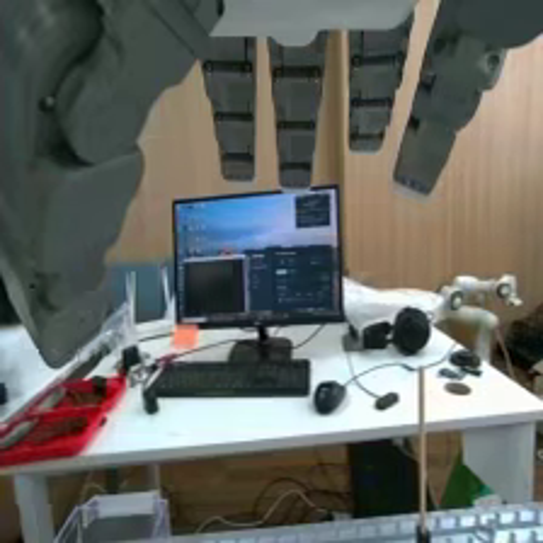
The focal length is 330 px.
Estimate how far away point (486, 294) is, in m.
2.45
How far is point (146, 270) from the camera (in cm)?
239.2
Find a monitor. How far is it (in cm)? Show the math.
Pixel: (260, 260)
Opposite edges: (174, 269), (341, 260)
Size in pixels = sqrt((341 - 174)^2 + (269 - 260)^2) = 167 px
Physical size ≈ 54.2 cm
Distance from the camera = focal length * physical size / size in pixels = 330 * 54.2 / 167 = 107.1 cm
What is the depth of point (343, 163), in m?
2.68
